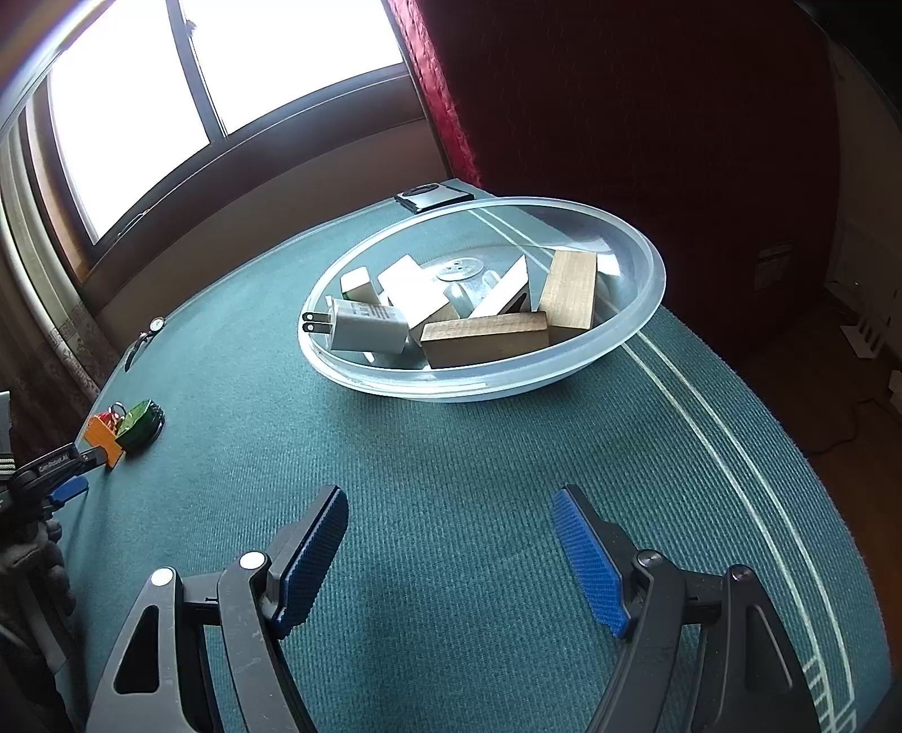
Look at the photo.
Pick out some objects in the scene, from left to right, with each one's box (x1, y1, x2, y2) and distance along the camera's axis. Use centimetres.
clear plastic bowl: [298, 197, 665, 401]; 28.6 cm
white power adapter: [302, 297, 409, 354]; 17.4 cm
wooden block: [340, 267, 380, 304]; 19.3 cm
wooden block: [378, 255, 459, 343]; 20.0 cm
silver black device: [395, 183, 475, 214]; 42.2 cm
wooden block: [421, 312, 549, 368]; 15.8 cm
wooden block: [470, 255, 531, 317]; 15.8 cm
wooden block: [538, 250, 597, 344]; 18.0 cm

